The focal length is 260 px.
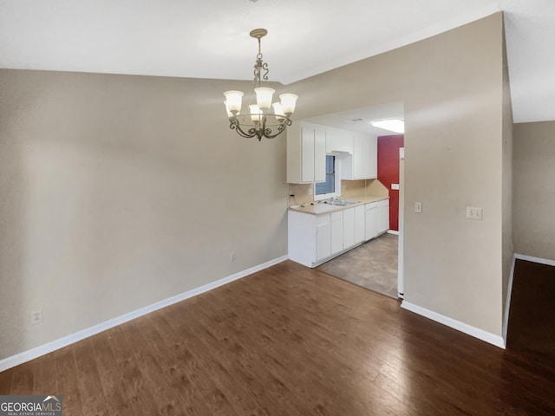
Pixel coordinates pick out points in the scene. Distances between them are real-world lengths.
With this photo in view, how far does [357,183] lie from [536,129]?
326cm

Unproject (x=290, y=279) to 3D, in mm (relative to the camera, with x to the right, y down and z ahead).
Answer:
(187, 1063, 3801)

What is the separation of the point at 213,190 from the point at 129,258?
4.19 ft

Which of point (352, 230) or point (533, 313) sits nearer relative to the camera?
point (533, 313)

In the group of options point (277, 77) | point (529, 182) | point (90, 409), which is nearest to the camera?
point (90, 409)

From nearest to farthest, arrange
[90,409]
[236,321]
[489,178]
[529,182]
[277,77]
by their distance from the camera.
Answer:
1. [90,409]
2. [489,178]
3. [236,321]
4. [277,77]
5. [529,182]

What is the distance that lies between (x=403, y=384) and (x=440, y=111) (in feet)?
8.09

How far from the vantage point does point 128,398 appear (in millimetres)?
1842

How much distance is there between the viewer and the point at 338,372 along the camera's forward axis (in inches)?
80.6

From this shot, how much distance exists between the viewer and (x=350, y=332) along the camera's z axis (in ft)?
8.39

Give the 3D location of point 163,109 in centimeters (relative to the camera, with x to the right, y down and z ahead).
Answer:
(-130, -112, 291)

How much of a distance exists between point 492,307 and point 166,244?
3.41 metres

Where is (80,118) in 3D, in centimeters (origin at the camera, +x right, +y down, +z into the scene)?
(-184, -84, 238)

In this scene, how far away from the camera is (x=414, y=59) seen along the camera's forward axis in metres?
2.68

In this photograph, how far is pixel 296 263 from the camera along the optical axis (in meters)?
4.44

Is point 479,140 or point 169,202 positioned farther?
point 169,202

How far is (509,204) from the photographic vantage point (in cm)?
331

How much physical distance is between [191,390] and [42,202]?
202 centimetres

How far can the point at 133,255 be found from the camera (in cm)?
281

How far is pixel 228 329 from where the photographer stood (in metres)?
2.62

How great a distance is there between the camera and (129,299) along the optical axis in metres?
2.82

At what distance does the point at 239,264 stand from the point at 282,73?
281 cm
